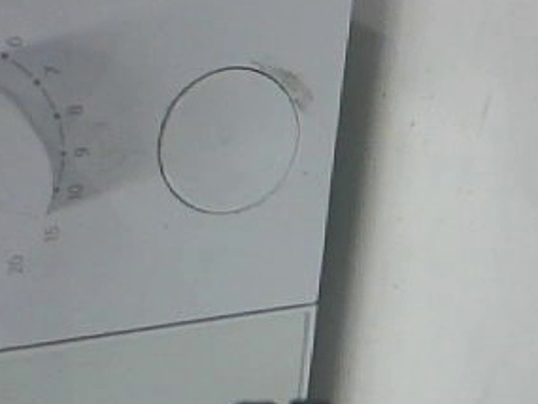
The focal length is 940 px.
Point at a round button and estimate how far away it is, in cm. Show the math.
Position in the image: (227, 140)
Edges: (229, 67), (229, 212)
Apparent span = 212 - 67 = 145 px
True span ~ 3.5 cm
Distance = focal length * true span / apparent span = 940 * 3.5 / 145 = 22.7 cm
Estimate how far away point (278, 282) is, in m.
0.238
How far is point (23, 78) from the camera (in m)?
0.191
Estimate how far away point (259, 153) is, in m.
0.222
